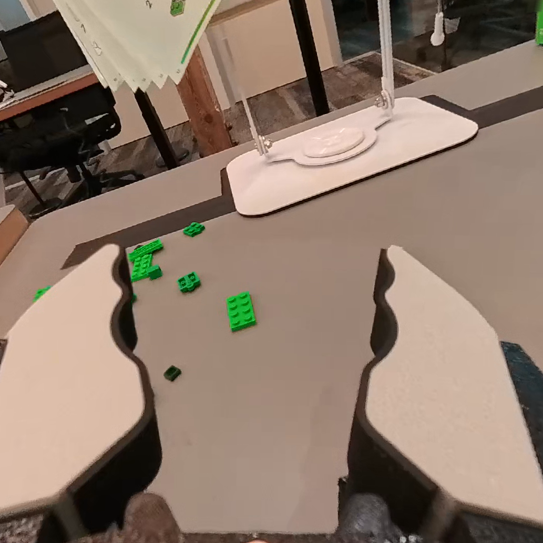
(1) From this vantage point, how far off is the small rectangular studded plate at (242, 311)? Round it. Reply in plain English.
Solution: The small rectangular studded plate at (242, 311) lies at roughly 27 centimeters from the camera.
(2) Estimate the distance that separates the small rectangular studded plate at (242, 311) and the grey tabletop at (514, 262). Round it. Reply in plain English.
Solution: The direct distance between the small rectangular studded plate at (242, 311) and the grey tabletop at (514, 262) works out to 16 centimeters.
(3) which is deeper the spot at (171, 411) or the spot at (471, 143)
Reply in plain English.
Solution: Of the pair the spot at (171, 411) and the spot at (471, 143), the one farther out is the spot at (471, 143).
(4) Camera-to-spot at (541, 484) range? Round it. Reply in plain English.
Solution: From where the picture was taken, the spot at (541, 484) is about 6 centimeters away.
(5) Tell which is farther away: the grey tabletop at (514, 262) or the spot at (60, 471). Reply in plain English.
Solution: Comparing how far the grey tabletop at (514, 262) and the spot at (60, 471) are from the camera, the farther is the grey tabletop at (514, 262).
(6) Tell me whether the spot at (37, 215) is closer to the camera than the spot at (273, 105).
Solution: Yes.
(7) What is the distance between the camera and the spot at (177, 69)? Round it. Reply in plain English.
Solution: Looking through the camera, the spot at (177, 69) is about 31 centimeters away.
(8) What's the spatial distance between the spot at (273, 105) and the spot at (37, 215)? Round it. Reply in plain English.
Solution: The distance separating the spot at (273, 105) and the spot at (37, 215) is roughly 190 centimeters.
